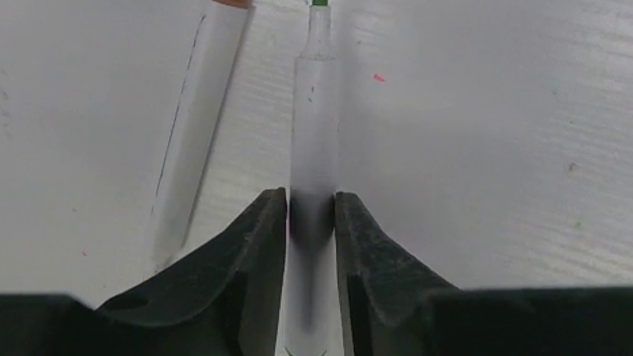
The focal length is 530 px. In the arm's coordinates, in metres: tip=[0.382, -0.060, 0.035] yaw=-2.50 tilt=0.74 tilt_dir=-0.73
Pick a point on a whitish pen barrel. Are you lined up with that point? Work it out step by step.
Whitish pen barrel: at (315, 121)
Going straight down, the gripper lands at: (309, 200)
Error right in the image ≈ 0.002 m
Error up in the image ≈ 0.022 m
Image right, in the arm's axes = (cos(yaw), sin(yaw)) = (cos(-2.50), sin(-2.50)) = (-0.801, -0.598)
Image up, in the arm's axes = (-sin(yaw), cos(yaw)) = (0.598, -0.801)
Move = error right * image right + error up * image up = 0.002 * (-0.801, -0.598) + 0.022 * (0.598, -0.801) = (0.012, -0.019) m
Target = tip + move = (0.382, -0.060) + (0.012, -0.019) = (0.394, -0.079) m
Length of the move = sqrt(0.012^2 + (-0.019)^2) = 0.022 m
Lined up (within 0.02 m)? 0.022 >= 0.02, so no
